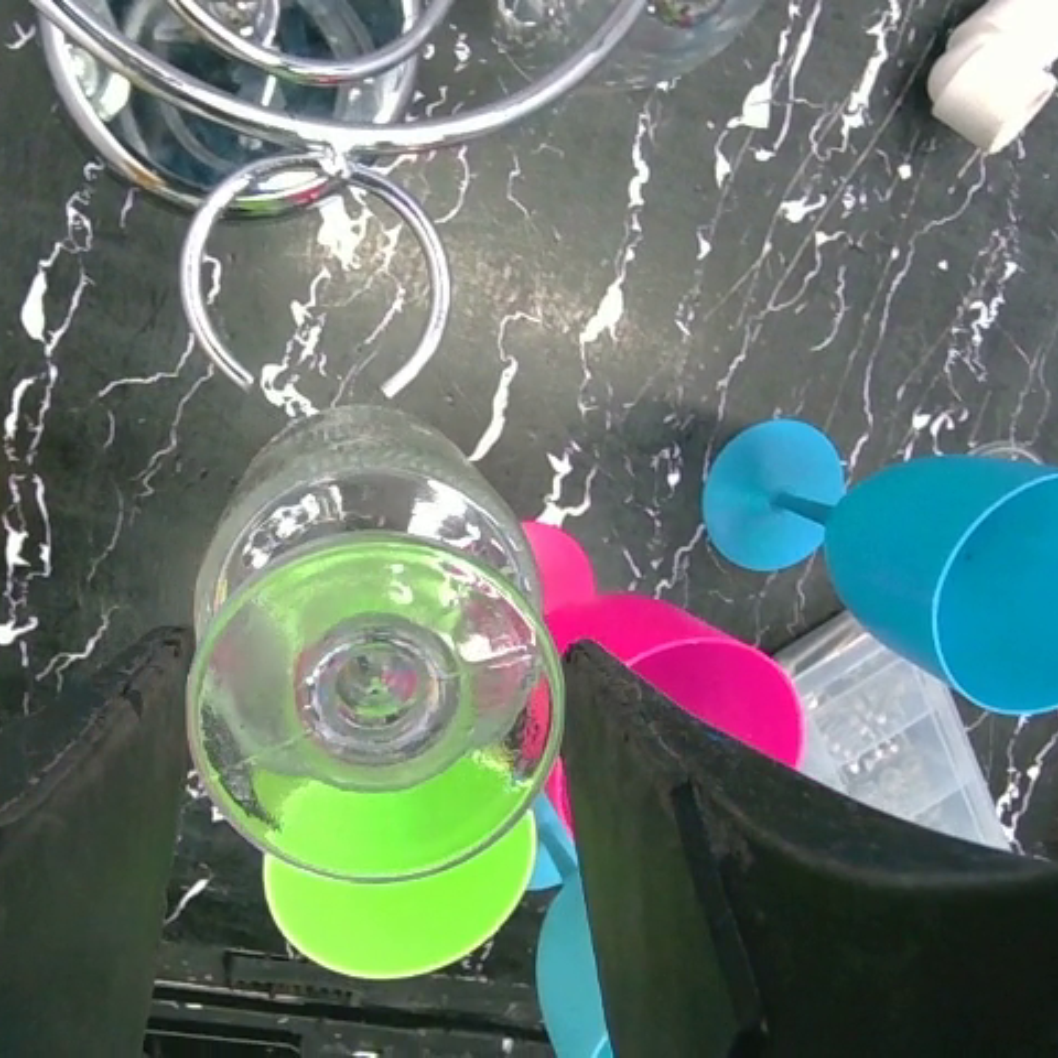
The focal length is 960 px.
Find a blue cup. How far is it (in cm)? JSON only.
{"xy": [995, 556], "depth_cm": 36.4}
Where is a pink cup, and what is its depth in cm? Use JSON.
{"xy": [708, 671], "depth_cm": 32.6}
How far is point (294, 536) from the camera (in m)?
0.149
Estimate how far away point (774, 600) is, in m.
0.477
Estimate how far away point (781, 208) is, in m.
0.426
